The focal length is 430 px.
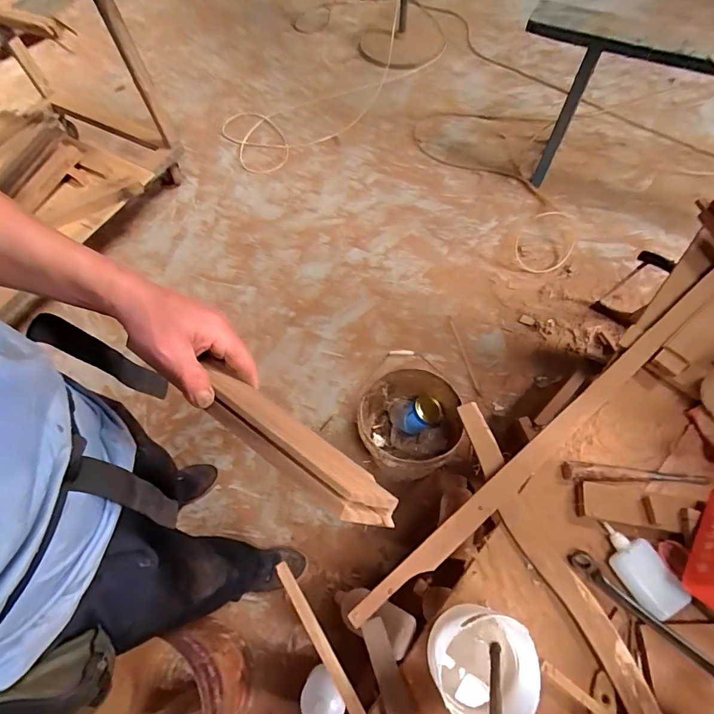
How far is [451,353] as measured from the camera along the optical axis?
138.0cm

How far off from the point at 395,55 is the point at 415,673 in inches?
92.09

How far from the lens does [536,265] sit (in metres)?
1.521

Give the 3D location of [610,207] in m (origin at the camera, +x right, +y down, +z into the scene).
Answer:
(0.963, -0.567, 1.640)

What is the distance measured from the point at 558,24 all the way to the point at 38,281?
1617 mm

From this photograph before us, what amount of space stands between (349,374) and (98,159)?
3.633 feet

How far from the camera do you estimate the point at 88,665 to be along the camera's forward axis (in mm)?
405

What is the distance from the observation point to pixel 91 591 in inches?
17.44

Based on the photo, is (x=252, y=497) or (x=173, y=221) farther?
(x=173, y=221)

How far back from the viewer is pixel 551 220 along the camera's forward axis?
1.583m

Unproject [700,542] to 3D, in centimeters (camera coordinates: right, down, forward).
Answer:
(36.6, 19.8, 46.0)

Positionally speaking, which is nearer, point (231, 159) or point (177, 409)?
point (177, 409)

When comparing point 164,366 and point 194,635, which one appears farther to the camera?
point 194,635

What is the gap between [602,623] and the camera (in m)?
0.455

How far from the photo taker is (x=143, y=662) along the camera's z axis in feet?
3.355

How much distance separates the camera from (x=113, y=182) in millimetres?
1393

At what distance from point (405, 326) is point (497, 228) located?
21.28 inches

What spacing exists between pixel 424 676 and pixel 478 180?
5.480 feet

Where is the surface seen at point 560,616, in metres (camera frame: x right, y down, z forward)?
(0.228, 0.292, 0.485)

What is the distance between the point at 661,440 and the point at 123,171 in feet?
5.278

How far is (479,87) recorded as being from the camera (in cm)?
201.8

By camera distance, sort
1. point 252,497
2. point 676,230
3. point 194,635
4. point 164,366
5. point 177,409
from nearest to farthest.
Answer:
point 164,366 < point 194,635 < point 252,497 < point 177,409 < point 676,230

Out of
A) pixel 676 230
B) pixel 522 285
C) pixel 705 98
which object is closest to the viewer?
pixel 522 285
